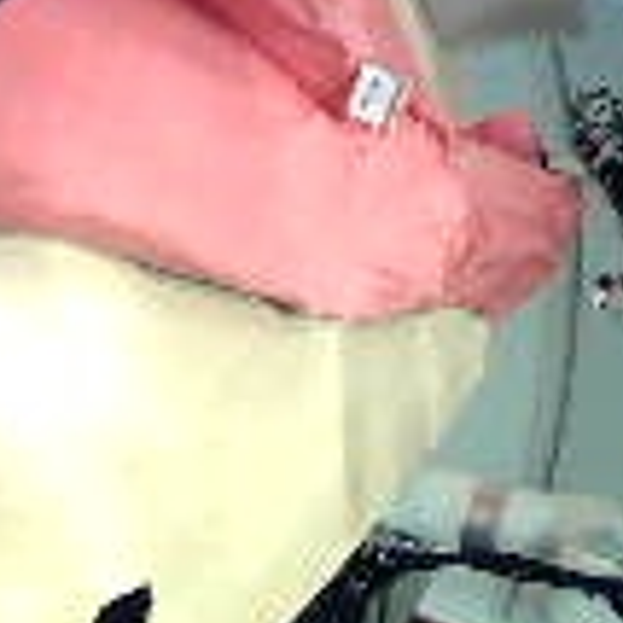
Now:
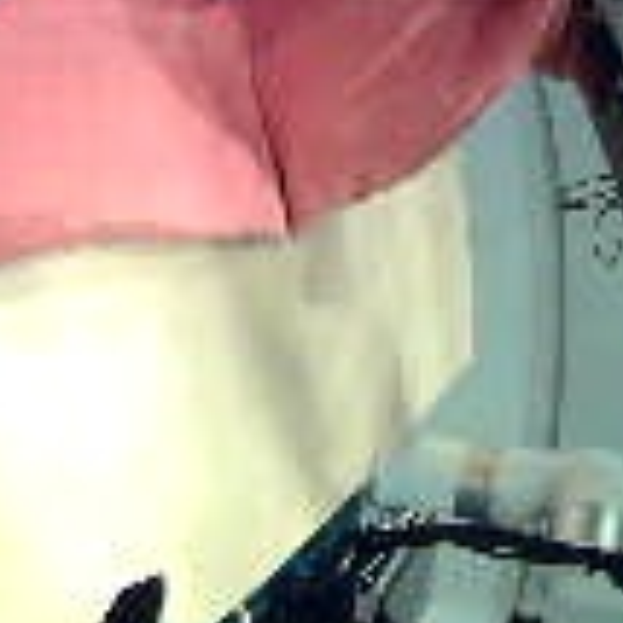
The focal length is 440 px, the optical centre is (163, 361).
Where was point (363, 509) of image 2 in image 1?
[374, 535]
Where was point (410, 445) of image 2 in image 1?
[421, 480]
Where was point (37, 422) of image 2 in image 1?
[80, 565]
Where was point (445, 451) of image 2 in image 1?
[453, 486]
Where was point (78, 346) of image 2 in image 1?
[115, 490]
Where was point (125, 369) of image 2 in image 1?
[159, 498]
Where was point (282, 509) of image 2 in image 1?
[299, 570]
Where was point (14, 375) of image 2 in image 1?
[56, 533]
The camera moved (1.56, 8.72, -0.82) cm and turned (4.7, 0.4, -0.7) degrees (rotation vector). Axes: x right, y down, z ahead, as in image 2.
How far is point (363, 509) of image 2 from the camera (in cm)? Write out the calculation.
Same point in image 1: (374, 535)
Lens distortion: too large to triangulate
Depth by eye ≈ 52.7 cm
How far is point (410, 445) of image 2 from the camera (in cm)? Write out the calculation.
Same point in image 1: (421, 480)
Lens distortion: too large to triangulate
Depth by eye ≈ 49.7 cm
